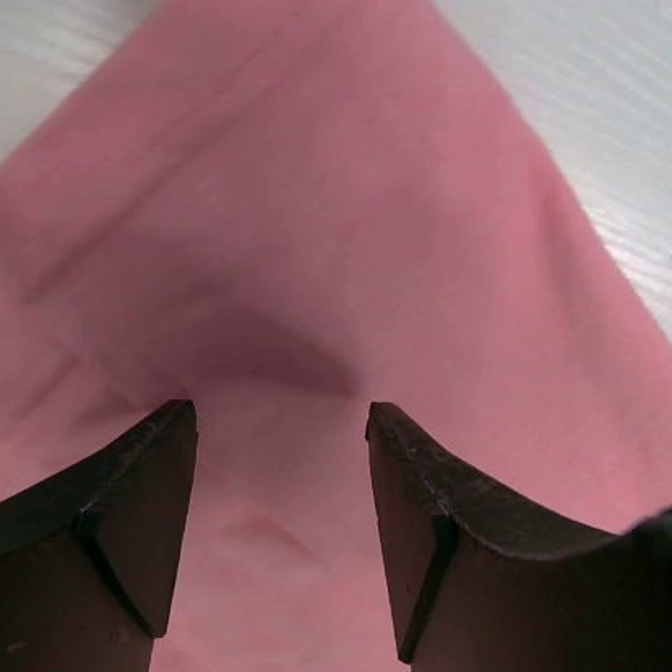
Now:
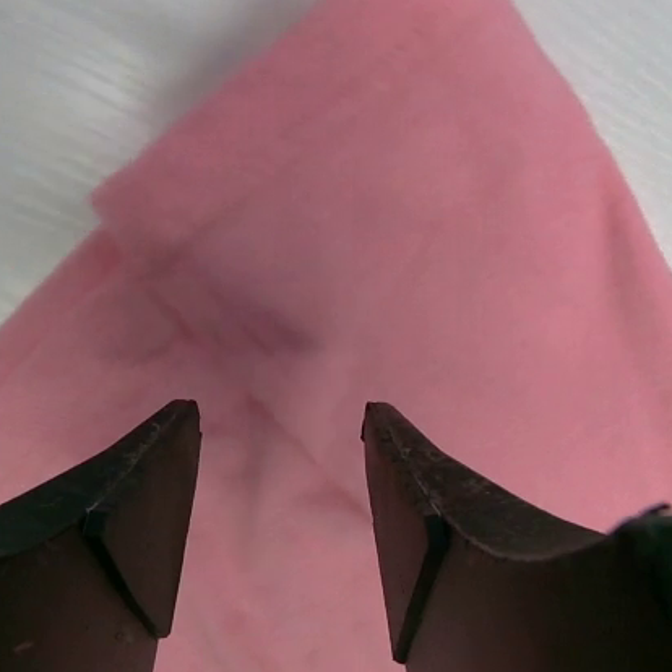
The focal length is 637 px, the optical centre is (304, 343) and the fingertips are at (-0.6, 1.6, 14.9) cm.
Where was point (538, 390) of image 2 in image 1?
[481, 403]
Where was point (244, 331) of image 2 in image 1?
[142, 359]
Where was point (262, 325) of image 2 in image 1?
[161, 351]
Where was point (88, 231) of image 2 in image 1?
out of view
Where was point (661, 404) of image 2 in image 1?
[620, 411]
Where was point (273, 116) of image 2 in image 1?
[144, 119]
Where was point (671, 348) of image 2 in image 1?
[627, 350]
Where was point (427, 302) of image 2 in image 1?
[347, 315]
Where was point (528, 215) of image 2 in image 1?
[452, 213]
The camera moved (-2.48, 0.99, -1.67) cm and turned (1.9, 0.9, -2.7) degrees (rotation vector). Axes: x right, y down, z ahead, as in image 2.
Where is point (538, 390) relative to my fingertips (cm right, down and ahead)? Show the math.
In image 1: (481, 403)
Lens distortion: small
Corrected for the turn = (481, 403) rotated by (-1.9, -0.9, 2.7) degrees = (467, 432)
Shift in x = 467 - 538 = -71 px
Pixels from centre = 467 - 304 = 163 px
Depth = (focal length × move right - pixels from centre × move ahead) / shift = (637 × (-2.48) - 163 × (-1.67)) / (-71) = (-1579.76 - (-272.21)) / (-71) = -1307.55 / (-71) = 18.4 cm
Right of the camera = (x - centre x) × depth / focal length = (538 - 304) × 18.4 / 637 = 6.8 cm
Down from the camera = (y - centre y) × depth / focal length = (390 - 343) × 18.4 / 637 = 1.4 cm
From the fingertips = (right, down, depth) - fingertips = (6.8, 1.4, 18.4) - (-0.6, 1.6, 14.9) = (7.4, -0.2, 3.5) cm
Would closing now pinch that exact spot? no
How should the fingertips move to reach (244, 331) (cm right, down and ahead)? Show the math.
In image 1: (142, 359)
Lens distortion: small
Corrected for the turn = (142, 359) rotated by (-1.9, -0.9, 2.7) degrees = (130, 372)
Shift in x = 130 - 244 = -114 px
Pixels from centre = 130 - 304 = -174 px
Depth = (focal length × move right - pixels from centre × move ahead) / shift = (637 × (-2.48) - (-174) × (-1.67)) / (-114) = (-1579.76 - 290.58) / (-114) = -1870.34 / (-114) = 16.4 cm
Right of the camera = (x - centre x) × depth / focal length = (244 - 304) × 16.4 / 637 = -1.5 cm
Down from the camera = (y - centre y) × depth / focal length = (331 - 343) × 16.4 / 637 = -0.3 cm
From the fingertips = (right, down, depth) - fingertips = (-1.5, -0.3, 16.4) - (-0.6, 1.6, 14.9) = (-0.9, -1.9, 1.5) cm
Would closing now pinch that exact spot? no
